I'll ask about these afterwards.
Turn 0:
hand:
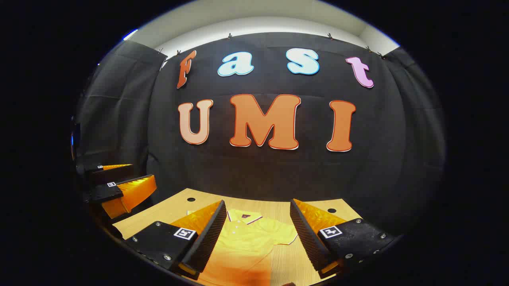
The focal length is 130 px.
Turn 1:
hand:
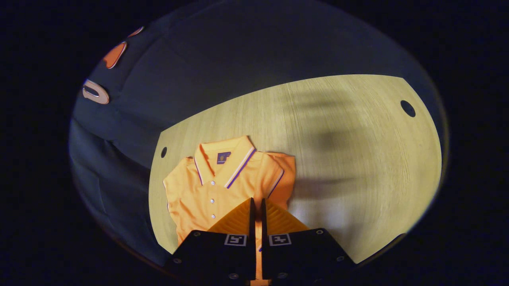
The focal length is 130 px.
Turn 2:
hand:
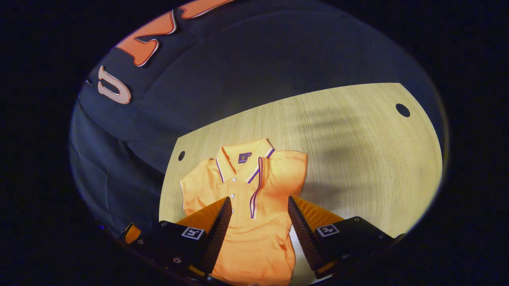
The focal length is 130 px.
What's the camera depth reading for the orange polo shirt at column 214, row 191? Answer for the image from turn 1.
Roughly 24 cm
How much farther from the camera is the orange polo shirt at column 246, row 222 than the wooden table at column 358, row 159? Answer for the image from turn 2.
Roughly 4 cm
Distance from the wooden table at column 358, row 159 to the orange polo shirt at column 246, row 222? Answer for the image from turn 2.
Roughly 26 cm
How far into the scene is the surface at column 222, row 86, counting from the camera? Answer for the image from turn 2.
Roughly 30 cm
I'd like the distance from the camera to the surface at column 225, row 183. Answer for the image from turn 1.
Roughly 24 cm
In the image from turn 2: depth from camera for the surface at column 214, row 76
Roughly 27 cm
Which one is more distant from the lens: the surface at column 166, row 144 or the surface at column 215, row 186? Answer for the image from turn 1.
The surface at column 166, row 144
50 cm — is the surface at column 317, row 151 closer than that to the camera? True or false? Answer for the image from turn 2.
True
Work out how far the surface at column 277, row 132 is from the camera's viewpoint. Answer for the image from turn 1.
Roughly 24 cm
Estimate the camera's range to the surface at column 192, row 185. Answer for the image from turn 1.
Roughly 27 cm
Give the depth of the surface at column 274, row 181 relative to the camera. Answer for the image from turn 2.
Roughly 24 cm
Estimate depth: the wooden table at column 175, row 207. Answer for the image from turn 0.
Roughly 50 cm
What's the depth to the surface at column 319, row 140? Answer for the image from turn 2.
Roughly 24 cm
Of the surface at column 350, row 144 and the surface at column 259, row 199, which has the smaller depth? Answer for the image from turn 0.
The surface at column 350, row 144
